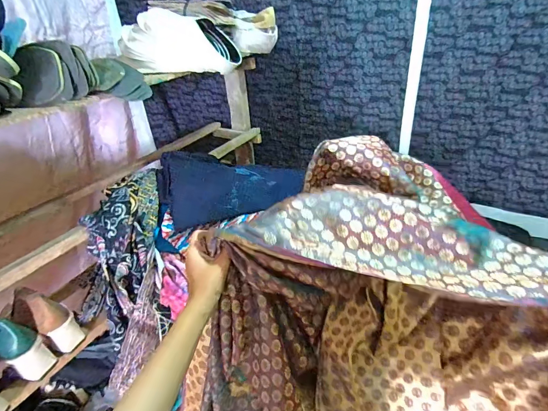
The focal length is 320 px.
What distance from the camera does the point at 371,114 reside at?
96.2 cm

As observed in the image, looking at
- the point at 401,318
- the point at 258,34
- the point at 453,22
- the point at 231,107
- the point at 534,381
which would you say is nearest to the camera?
the point at 534,381

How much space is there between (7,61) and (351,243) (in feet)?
1.677

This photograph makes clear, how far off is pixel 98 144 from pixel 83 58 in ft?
2.064

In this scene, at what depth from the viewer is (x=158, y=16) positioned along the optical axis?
70.7 cm

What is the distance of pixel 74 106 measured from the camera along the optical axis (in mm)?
997

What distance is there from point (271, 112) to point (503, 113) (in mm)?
683

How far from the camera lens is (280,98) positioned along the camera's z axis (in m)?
1.087

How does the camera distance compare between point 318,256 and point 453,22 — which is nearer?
point 318,256

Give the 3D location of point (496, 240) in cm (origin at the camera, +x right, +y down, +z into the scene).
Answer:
(30.5, 4.7, 44.4)

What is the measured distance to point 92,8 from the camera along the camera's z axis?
105.2 centimetres

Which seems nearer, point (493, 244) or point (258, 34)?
point (493, 244)

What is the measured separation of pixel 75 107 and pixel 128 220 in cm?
59.5

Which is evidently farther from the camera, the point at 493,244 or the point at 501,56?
the point at 501,56

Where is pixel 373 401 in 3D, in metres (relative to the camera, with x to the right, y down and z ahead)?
(0.160, 0.315, 0.519)

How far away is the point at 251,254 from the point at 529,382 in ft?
1.294

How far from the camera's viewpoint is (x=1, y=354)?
556 millimetres

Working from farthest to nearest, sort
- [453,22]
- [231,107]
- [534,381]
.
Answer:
[231,107] → [453,22] → [534,381]

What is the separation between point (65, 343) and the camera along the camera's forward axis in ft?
2.009

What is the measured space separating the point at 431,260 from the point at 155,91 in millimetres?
1131

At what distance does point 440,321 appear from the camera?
496mm

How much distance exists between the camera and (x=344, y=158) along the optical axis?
2.017 feet

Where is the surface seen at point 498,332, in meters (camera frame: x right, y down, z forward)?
(0.299, 0.169, 0.431)
